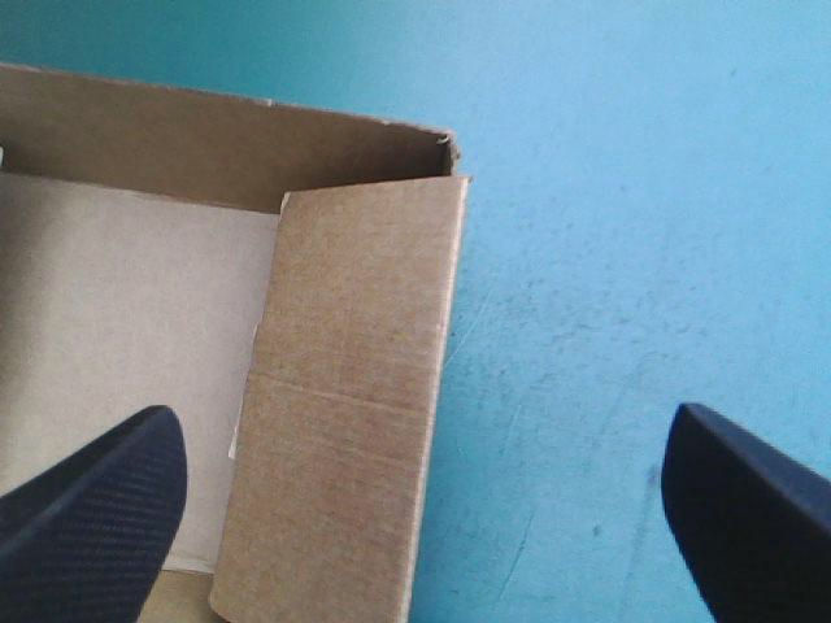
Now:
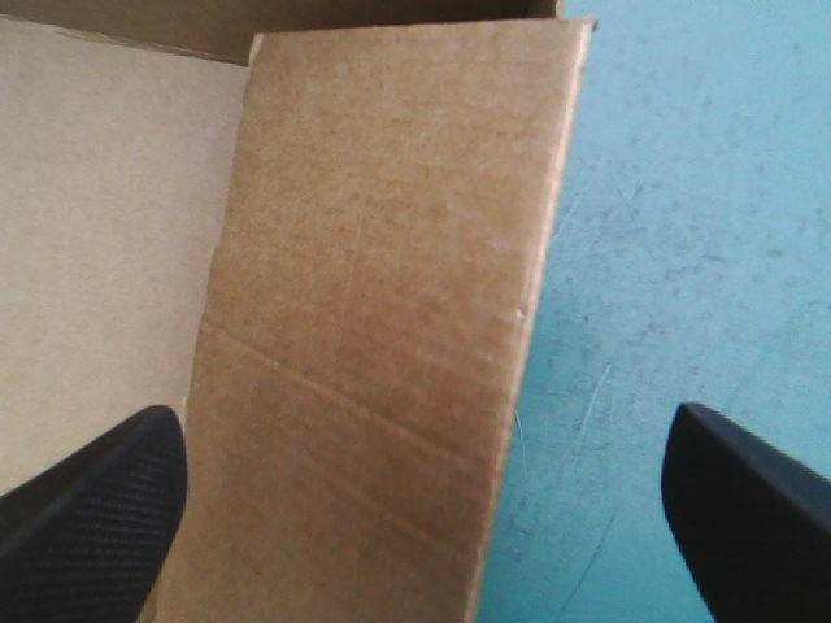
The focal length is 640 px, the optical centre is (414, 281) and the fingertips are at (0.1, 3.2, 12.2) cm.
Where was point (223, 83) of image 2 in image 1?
[249, 225]
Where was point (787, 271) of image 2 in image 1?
[632, 333]
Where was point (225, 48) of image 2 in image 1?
[252, 202]
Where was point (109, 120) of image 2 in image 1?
[169, 252]
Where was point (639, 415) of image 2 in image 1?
[543, 440]
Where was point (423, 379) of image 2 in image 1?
[389, 373]
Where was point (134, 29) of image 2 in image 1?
[191, 191]
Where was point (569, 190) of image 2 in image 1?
[484, 284]
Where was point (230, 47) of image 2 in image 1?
[256, 201]
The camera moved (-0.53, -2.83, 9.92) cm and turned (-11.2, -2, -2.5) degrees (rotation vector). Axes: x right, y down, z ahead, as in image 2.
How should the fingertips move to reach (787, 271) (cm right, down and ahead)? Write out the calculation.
In image 1: (632, 333)
Lens distortion: small
Without the rotation = (632, 333) rotated by (11.2, 2, 2.5) degrees = (658, 217)
Parallax in x = 658 - 787 = -129 px
Pixels from centre = 658 - 414 = 244 px
Depth = (focal length * move right - pixels from centre * move ahead) / parallax = (640 * (-0.53) - 244 * 9.92) / (-129) = (-339.2 - 2420.48) / (-129) = -2759.68 / (-129) = 21.4 cm
Right of the camera: about 12.3 cm
Down from the camera: about -0.3 cm
From the fingertips = (right, down, depth) - fingertips = (12.3, -0.3, 21.4) - (0.1, 3.2, 12.2) = (12.2, -3.5, 9.2) cm
If I closed now, would that point be between the fingertips? no
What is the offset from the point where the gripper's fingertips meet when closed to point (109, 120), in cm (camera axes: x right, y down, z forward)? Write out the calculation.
In image 1: (169, 252)
Lens distortion: small
Without the rotation = (169, 252) rotated by (11.2, 2, 2.5) degrees = (192, 115)
Parallax in x = 192 - 109 = 83 px
Pixels from centre = 192 - 414 = -222 px
Depth = (focal length * move right - pixels from centre * move ahead) / parallax = (640 * (-0.53) - (-222) * 9.92) / 83 = (-339.2 - (-2202.24)) / 83 = 1863.04 / 83 = 22.4 cm
Right of the camera: about -10.5 cm
Down from the camera: about -5.6 cm
From the fingertips = (right, down, depth) - fingertips = (-10.5, -5.6, 22.4) - (0.1, 3.2, 12.2) = (-10.6, -8.8, 10.2) cm
If I closed now, would that point be between the fingertips? no
